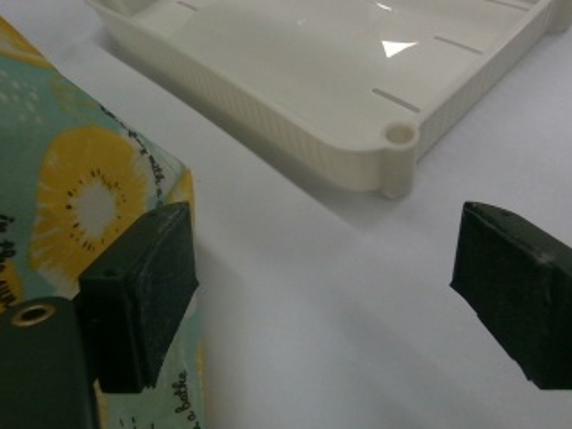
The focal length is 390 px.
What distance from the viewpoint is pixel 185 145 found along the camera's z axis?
253 millimetres

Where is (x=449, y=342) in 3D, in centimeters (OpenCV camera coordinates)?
(6.5, 5.1, 15.1)

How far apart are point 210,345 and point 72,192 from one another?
101 mm

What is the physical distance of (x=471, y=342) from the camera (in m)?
0.15

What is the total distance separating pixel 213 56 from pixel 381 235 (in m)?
0.20

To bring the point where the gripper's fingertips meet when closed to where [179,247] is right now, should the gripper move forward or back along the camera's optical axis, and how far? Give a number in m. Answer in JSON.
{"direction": "back", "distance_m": 0.020}

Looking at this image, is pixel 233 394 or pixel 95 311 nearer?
pixel 95 311

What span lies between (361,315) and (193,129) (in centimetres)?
16.6

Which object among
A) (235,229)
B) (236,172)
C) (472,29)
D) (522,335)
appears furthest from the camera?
(472,29)

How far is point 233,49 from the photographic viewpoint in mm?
301

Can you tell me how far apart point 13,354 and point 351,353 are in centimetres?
12.6

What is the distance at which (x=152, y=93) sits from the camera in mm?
294

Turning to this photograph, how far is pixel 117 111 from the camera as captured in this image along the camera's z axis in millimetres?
291

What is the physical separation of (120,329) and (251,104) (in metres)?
0.17

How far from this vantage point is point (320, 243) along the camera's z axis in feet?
0.62

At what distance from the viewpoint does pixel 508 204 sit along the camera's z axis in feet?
0.59

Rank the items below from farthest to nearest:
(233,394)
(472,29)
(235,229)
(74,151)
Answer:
(472,29) > (235,229) > (233,394) > (74,151)

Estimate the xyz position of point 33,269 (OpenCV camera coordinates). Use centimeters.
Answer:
(-5.8, 1.3, 9.1)

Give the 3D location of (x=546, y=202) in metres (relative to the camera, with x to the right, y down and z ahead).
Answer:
(0.121, -0.005, 0.175)

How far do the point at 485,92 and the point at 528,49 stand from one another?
4.4 cm

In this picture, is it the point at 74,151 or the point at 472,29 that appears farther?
the point at 472,29

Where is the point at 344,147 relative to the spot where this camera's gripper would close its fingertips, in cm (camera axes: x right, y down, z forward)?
(1.2, -3.8, 6.1)

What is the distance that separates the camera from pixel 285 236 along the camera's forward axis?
0.648 ft

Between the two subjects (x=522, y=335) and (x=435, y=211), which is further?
(x=435, y=211)

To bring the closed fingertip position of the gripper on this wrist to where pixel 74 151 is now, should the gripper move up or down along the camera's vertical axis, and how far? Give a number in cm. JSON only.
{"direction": "up", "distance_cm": 2.4}

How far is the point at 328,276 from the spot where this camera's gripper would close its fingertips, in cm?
7.1

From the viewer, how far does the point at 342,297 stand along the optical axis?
17.2cm
